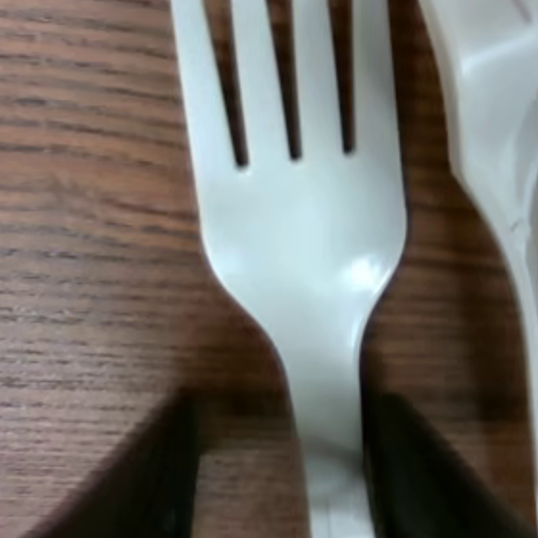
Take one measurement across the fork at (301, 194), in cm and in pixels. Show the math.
Real size ≈ 2.7 cm
Edge pixels: (198, 206), (400, 184)
Apparent size = √((400 − 198)² + (206 − 184)²) = 203 px
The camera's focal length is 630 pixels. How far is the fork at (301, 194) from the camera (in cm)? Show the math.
Distance = focal length × real size ÷ apparent size = 630 × 2.7 ÷ 203 = 8.4 cm
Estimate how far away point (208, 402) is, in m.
0.095
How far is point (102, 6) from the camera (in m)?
0.076
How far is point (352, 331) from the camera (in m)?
0.088
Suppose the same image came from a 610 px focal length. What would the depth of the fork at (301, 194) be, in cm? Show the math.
Distance = focal length × real size ÷ apparent size = 610 × 2.7 ÷ 203 = 8.1 cm
